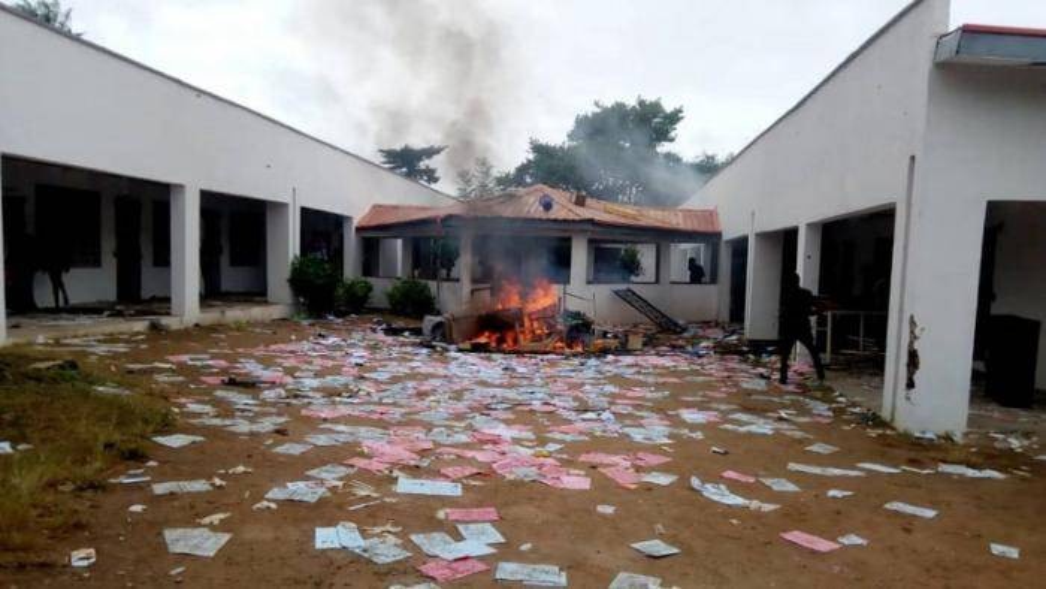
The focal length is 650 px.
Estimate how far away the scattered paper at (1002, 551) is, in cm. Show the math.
Endpoints: (989, 547), (1020, 554)
True size ≈ 19.0 cm
Size in pixels = sqrt((1020 - 989)^2 + (554 - 547)^2) = 32 px
Depth = focal length * true size / size in pixels = 650 * 19.0 / 32 = 385.9 cm
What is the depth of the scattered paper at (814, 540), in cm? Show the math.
Endpoints: (782, 532), (836, 550)
True size ≈ 34.2 cm
Size in pixels = sqrt((836 - 782)^2 + (550 - 532)^2) = 57 px
Depth = focal length * true size / size in pixels = 650 * 34.2 / 57 = 390.0 cm
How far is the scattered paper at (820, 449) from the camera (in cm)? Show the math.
Endpoints: (804, 447), (839, 449)
True size ≈ 32.4 cm
Size in pixels = sqrt((839 - 804)^2 + (449 - 447)^2) = 35 px
Depth = focal length * true size / size in pixels = 650 * 32.4 / 35 = 601.7 cm
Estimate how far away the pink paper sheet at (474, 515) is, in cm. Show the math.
Endpoints: (444, 515), (498, 513)
True size ≈ 34.2 cm
Size in pixels = sqrt((498 - 444)^2 + (515 - 513)^2) = 54 px
Depth = focal length * true size / size in pixels = 650 * 34.2 / 54 = 411.7 cm
